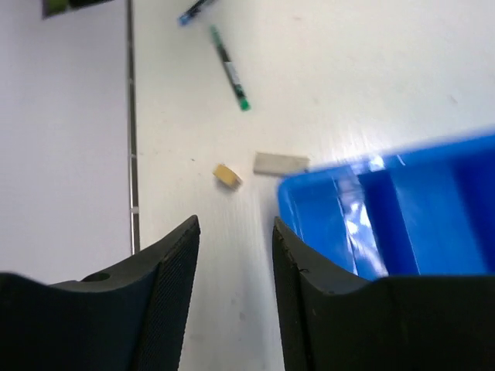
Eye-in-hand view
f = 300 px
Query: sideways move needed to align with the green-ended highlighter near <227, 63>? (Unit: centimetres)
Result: It's 1.8 cm to the left.
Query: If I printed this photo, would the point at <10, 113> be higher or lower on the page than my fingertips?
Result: In the photo, the point at <10, 113> appears higher than the fingertips.
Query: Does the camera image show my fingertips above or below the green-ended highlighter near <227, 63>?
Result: In the camera image, the fingertips are below the green-ended highlighter near <227, 63>.
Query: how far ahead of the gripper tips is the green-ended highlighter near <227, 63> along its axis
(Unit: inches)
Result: The green-ended highlighter near <227, 63> is 9.8 in ahead.
